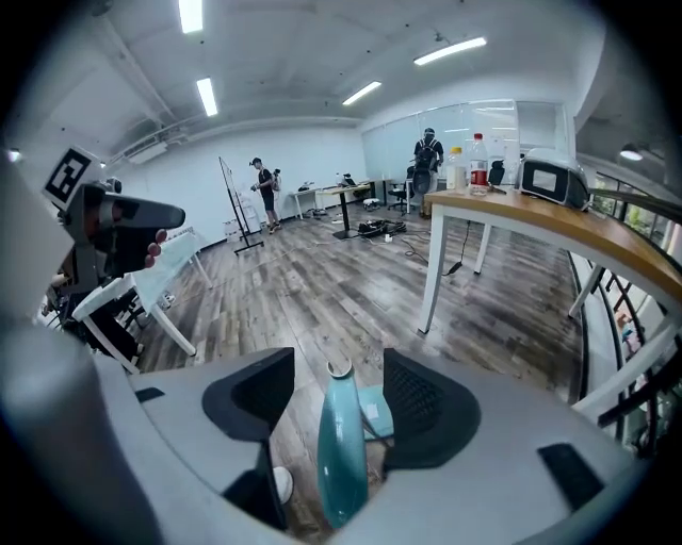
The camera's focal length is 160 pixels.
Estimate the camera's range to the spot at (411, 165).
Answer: Around 353.0 centimeters.
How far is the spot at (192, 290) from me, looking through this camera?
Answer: That's 185.4 centimeters.
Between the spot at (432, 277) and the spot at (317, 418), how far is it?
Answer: That's roughly 84.0 centimeters.
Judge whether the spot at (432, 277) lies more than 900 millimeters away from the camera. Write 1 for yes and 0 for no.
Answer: 0
